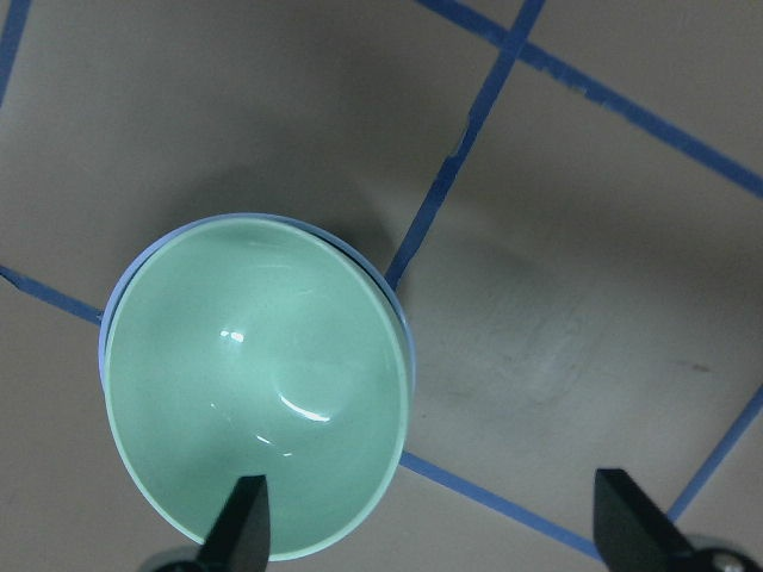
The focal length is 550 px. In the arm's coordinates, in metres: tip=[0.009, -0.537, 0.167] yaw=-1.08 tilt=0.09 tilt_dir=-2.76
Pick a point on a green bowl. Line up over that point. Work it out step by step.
Green bowl: at (255, 346)
Where the gripper would land: (410, 324)
Offset right in the image ≈ -0.091 m
Offset up in the image ≈ -0.009 m
Image right, in the arm's axes = (cos(yaw), sin(yaw)) = (cos(-1.08), sin(-1.08)) = (0.471, -0.882)
Image up, in the arm's axes = (-sin(yaw), cos(yaw)) = (0.882, 0.471)
Move = offset right × image right + offset up × image up = -0.091 × (0.471, -0.882) + (-0.009) × (0.882, 0.471) = (-0.051, 0.076) m
New position = tip + move = (0.009, -0.537) + (-0.051, 0.076) = (-0.042, -0.461) m
Length of the move = √((-0.051)² + 0.076²) = 0.092 m
Already lined up (within 0.02 m)? 0.092 ≥ 0.02, so no
